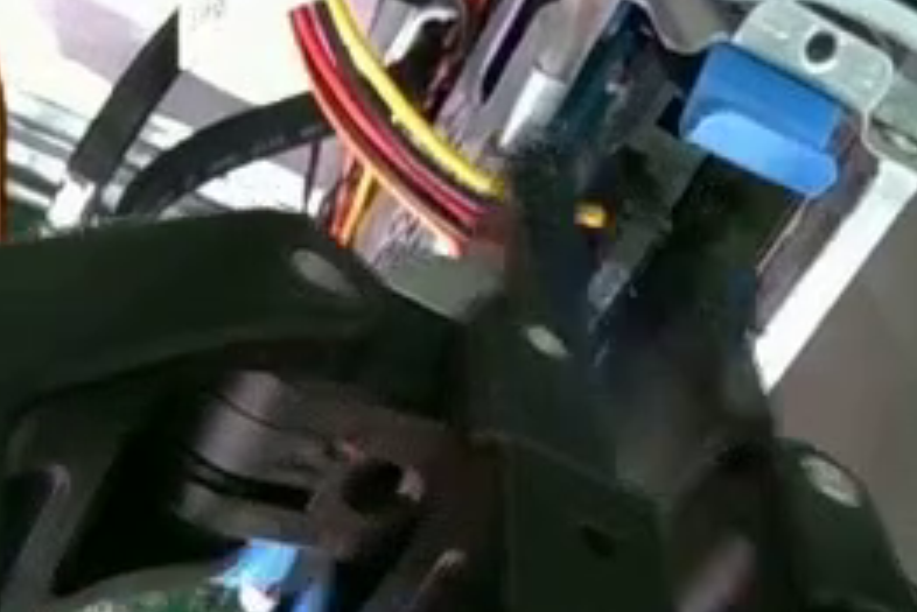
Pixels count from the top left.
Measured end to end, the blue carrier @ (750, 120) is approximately 0.018 m.
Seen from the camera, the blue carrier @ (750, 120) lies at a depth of 0.142 m.
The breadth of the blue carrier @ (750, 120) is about 0.011 m.
